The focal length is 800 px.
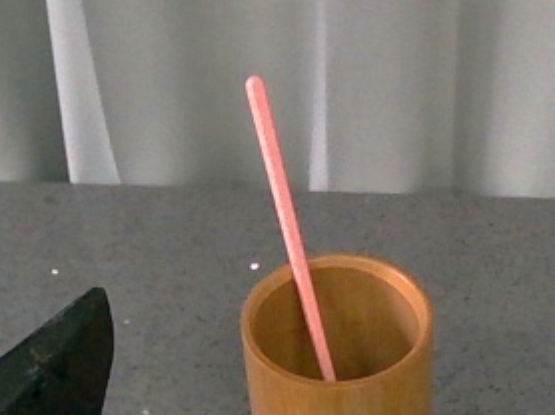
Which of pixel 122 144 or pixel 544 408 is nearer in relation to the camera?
pixel 544 408

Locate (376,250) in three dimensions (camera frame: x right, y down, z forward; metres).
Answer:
(0.074, 0.031, 0.590)

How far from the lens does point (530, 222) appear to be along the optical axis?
1.988 ft

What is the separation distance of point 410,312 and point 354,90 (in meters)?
0.284

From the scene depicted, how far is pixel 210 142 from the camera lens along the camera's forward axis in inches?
26.45

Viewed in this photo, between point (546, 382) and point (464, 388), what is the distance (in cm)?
5.0

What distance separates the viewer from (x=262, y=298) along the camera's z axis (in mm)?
359

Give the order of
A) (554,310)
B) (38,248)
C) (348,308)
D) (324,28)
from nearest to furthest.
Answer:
(348,308) < (554,310) < (324,28) < (38,248)

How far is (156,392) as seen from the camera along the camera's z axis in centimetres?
49.3

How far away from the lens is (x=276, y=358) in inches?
14.62

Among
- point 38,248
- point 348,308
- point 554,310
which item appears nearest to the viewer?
point 348,308

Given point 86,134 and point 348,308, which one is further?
point 86,134

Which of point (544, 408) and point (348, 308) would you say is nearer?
point (348, 308)

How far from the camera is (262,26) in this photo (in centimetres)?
60.8

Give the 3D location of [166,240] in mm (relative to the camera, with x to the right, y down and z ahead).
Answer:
(-82, 24, 616)

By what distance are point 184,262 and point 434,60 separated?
239 millimetres

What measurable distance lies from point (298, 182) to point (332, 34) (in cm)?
14.8

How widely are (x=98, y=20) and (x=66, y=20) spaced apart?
0.023 meters

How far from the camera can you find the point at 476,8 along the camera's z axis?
1.875 feet

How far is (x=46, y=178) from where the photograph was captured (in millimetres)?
718

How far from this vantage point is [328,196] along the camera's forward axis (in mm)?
653

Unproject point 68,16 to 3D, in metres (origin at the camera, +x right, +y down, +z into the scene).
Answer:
(-0.150, -0.139, 0.582)

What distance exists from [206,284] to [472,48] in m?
0.264
